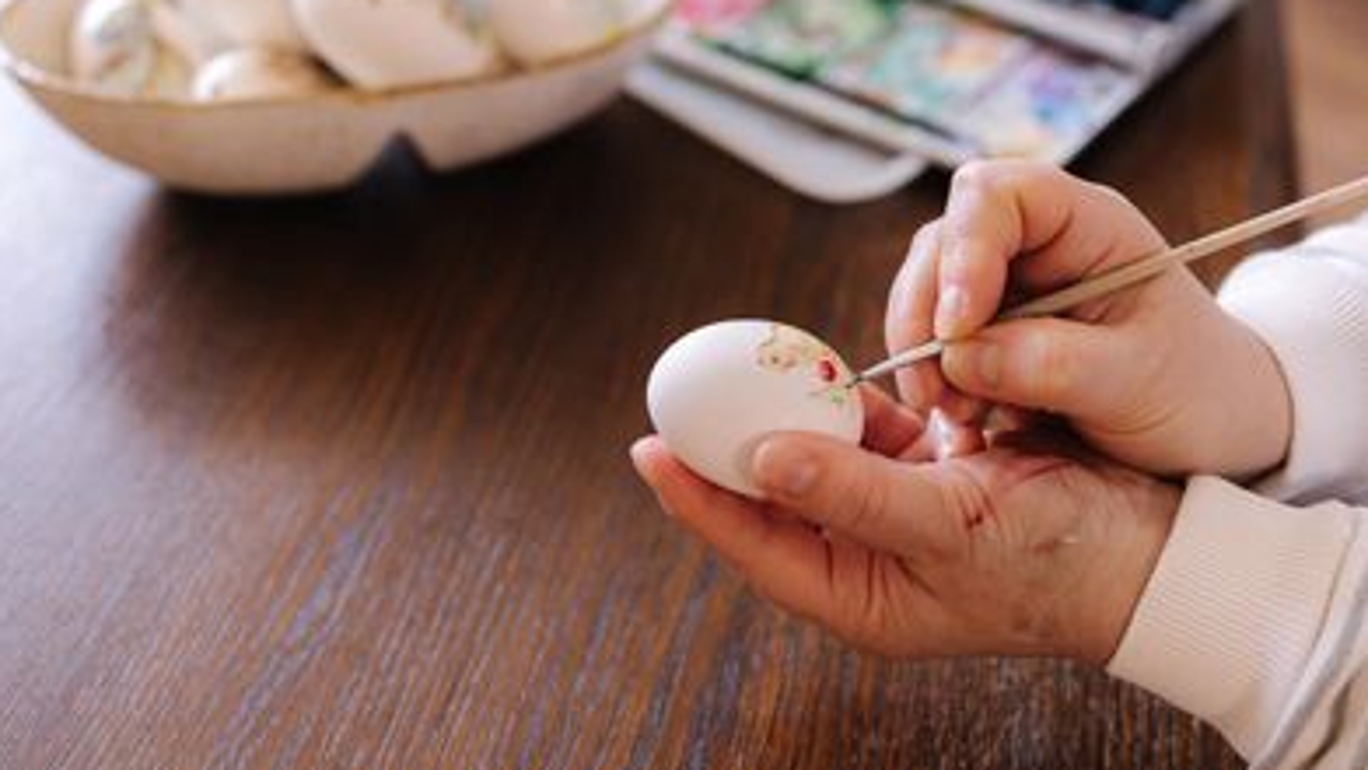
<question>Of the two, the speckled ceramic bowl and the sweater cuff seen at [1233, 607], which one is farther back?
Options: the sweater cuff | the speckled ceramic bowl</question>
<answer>the speckled ceramic bowl</answer>
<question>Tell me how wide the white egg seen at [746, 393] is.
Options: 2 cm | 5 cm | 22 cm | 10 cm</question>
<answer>5 cm</answer>
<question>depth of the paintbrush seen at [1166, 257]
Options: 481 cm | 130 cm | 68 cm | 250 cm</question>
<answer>68 cm</answer>
